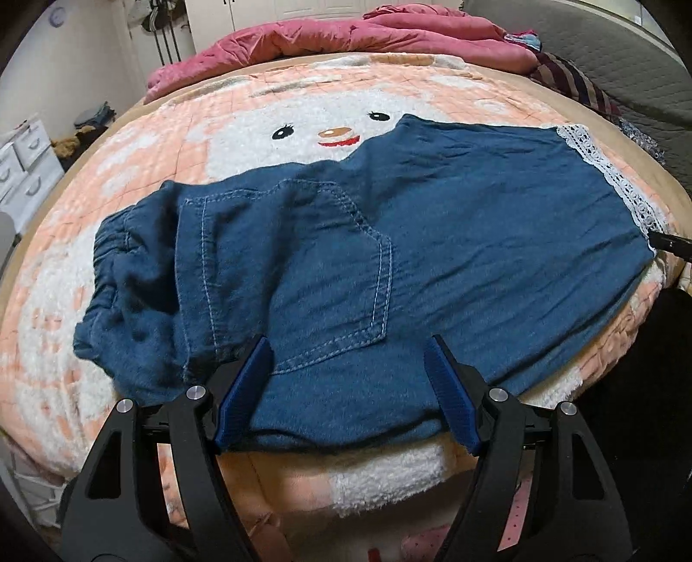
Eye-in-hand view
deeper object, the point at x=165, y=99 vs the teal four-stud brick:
no teal four-stud brick in view
